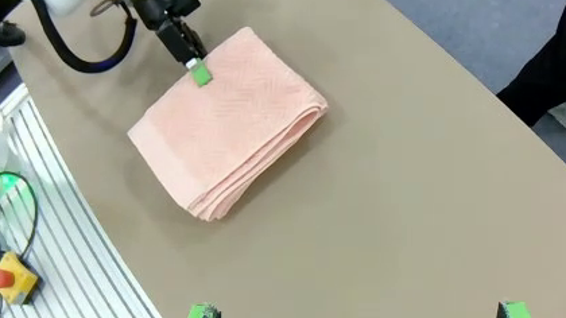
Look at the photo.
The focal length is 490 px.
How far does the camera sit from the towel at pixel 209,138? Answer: Roughly 67.0 cm.
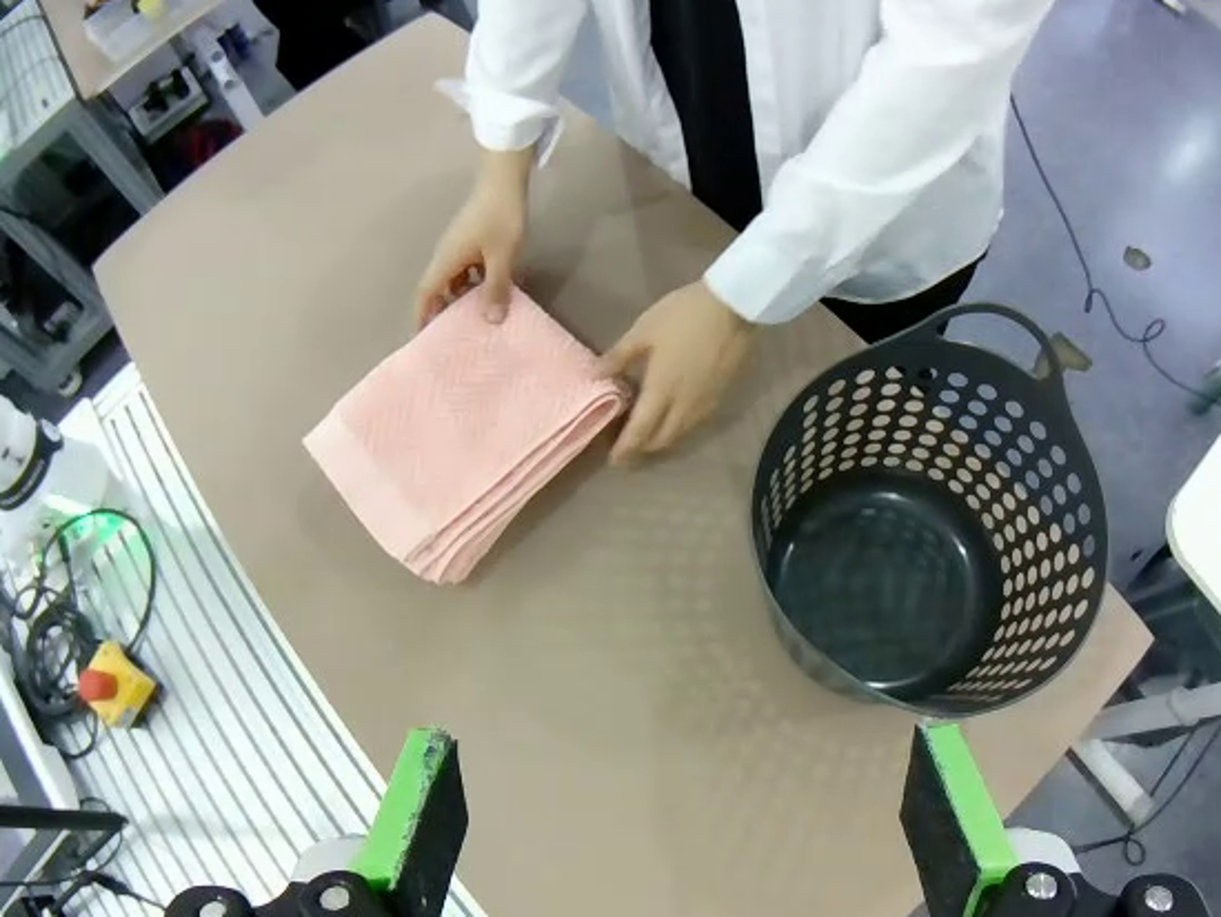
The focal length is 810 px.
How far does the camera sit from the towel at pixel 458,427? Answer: Roughly 67.2 cm.
